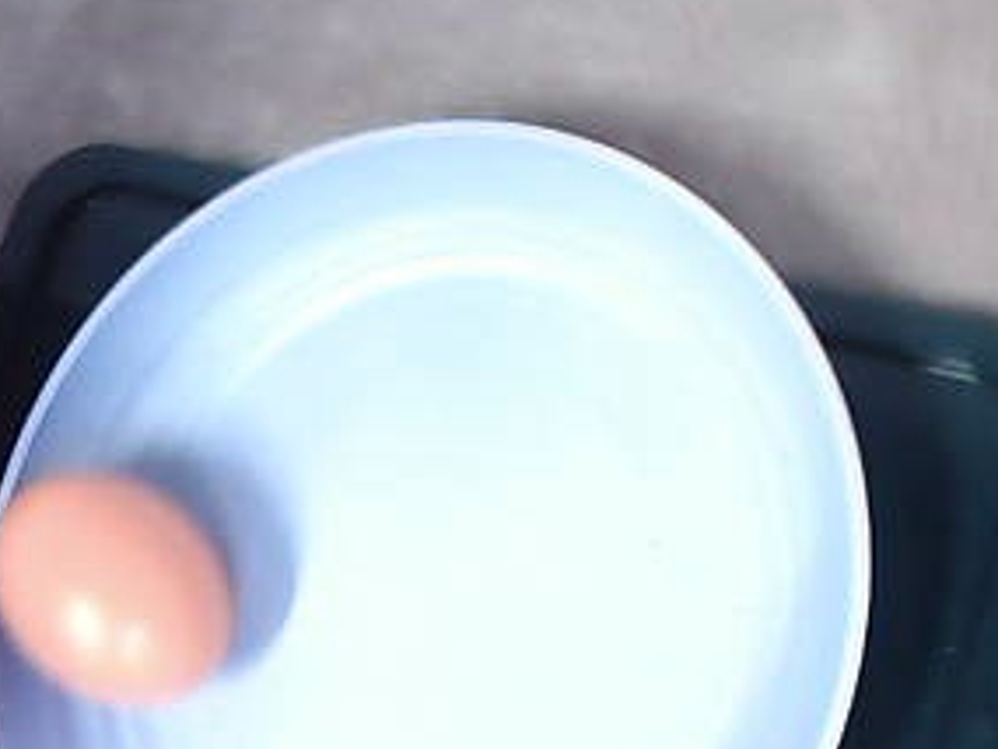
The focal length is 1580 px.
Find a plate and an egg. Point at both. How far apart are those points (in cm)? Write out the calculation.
Plate: at (499, 418), depth ≈ 34.4 cm
Egg: at (110, 586), depth ≈ 32.5 cm
Offset in the image plane ≈ 8.6 cm
Depth offset = 34.4 - 32.5 = 1.9 cm
Distance = √(offset in the image plane² + depth offset²) = √(8.6² + 1.9²) = 8.8 cm
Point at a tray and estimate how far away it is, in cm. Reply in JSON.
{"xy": [971, 418], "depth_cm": 31.8}
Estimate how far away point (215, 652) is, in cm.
33.7
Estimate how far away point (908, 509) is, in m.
0.319
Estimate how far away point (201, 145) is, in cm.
39.3
